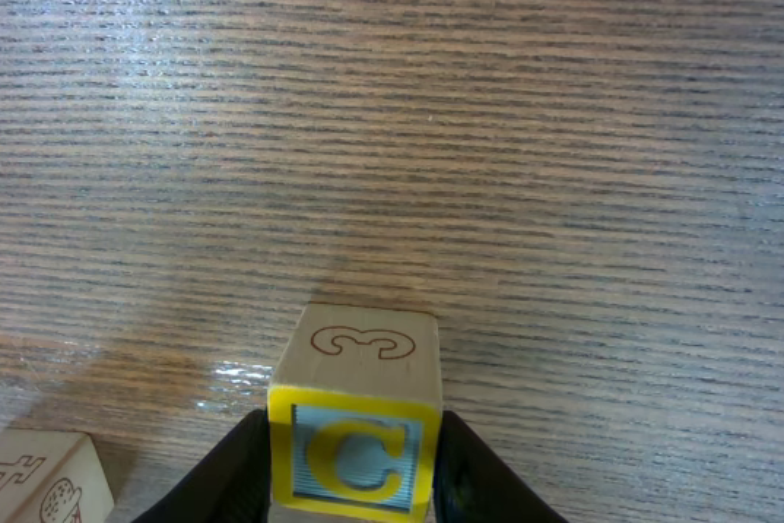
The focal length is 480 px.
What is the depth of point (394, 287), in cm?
10.4
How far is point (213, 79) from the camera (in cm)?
9.2
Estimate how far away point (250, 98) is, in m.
0.092
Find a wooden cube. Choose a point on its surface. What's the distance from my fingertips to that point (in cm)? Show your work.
Where the fingertips would meet: pixel (352, 432), depth: about 9.5 cm
Wooden cube: pixel (355, 384), depth: about 8.2 cm
Ahead = object depth - fingertip depth = 8.2 - 9.5 = -1.3 cm
Right of the fingertips: about 0.1 cm
Down from the fingertips: about -1.3 cm
Straight-line distance = sqrt(ahead^2 + right^2 + down^2) = sqrt((-1.3)^2 + 0.1^2 + (-1.3)^2) = 1.8 cm
